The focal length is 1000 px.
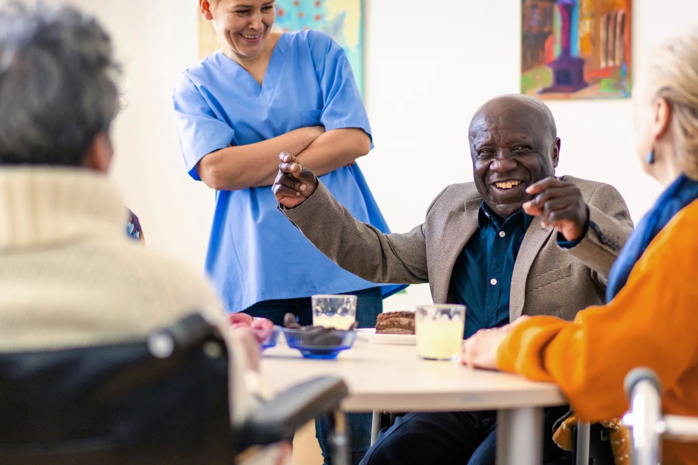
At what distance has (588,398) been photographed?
1336 mm

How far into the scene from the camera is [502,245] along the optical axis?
86.8 inches

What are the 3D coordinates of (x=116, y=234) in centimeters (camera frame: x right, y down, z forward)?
(-24, 0, 102)

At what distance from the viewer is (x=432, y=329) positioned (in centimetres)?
165

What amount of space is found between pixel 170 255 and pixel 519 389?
55 cm

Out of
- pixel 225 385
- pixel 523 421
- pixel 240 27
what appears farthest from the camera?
pixel 240 27

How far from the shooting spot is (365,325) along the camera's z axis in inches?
104

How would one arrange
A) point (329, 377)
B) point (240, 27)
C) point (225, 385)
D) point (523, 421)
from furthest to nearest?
point (240, 27) → point (523, 421) → point (329, 377) → point (225, 385)

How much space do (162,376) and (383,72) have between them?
3.94 m

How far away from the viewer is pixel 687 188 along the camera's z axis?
4.85 feet

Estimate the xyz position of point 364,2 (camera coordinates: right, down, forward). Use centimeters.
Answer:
(8, -109, 474)

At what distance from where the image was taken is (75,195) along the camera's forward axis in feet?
3.22

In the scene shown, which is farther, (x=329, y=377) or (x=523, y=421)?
(x=523, y=421)

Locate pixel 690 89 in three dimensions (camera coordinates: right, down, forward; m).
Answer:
(0.49, -0.20, 1.44)

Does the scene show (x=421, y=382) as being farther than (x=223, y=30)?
No

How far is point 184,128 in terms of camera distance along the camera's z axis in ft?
8.79

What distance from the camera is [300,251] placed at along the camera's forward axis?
2.63 m

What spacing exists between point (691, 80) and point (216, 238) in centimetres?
157

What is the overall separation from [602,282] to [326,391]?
1.13m

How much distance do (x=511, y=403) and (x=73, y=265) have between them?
64 centimetres

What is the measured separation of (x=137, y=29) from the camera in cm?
516

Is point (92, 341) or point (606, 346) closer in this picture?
point (92, 341)

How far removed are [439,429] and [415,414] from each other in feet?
0.26
